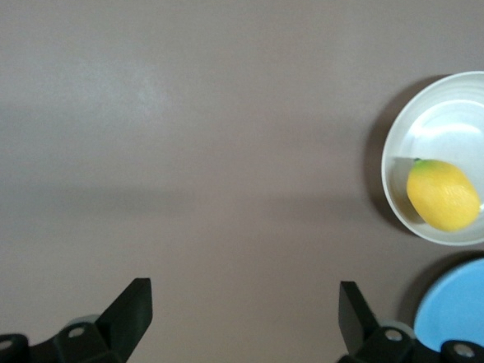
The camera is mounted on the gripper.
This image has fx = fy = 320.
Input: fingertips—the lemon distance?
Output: It's 251mm.
